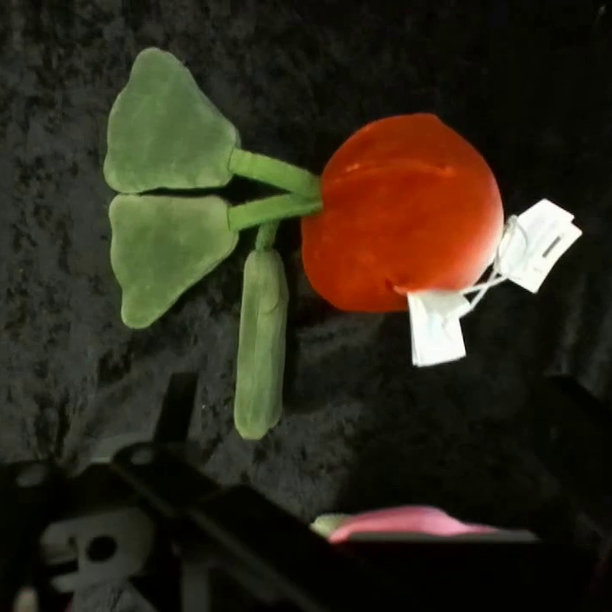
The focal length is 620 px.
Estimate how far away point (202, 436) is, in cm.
32.6
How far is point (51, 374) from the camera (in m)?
0.338
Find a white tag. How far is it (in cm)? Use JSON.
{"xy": [436, 308], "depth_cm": 22.5}
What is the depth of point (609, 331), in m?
0.279
